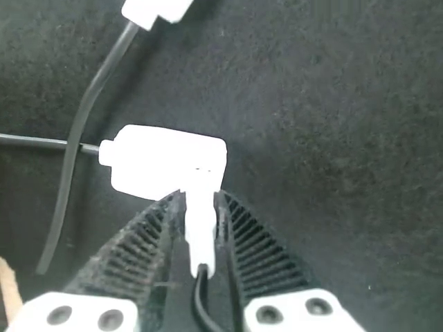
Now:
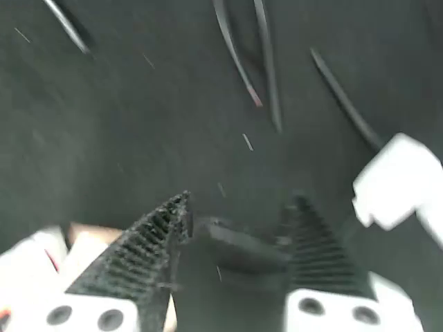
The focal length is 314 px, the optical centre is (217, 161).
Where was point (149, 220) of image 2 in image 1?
on the gripper
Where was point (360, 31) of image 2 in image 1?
out of view
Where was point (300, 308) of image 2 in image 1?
on the gripper
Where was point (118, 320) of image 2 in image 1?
on the gripper
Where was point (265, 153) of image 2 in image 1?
out of view
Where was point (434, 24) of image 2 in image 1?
out of view
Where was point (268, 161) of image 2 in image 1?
out of view
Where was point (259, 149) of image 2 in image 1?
out of view
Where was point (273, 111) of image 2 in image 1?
out of view
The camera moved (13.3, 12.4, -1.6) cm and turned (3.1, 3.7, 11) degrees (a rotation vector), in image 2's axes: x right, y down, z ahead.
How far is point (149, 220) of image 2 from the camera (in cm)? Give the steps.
Match in image 1: it moves with the camera, so can't triangulate
Depth by eye: about 11.1 cm
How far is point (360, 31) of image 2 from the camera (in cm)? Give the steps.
Match in image 1: out of view, so can't triangulate
Depth by eye: about 19.7 cm
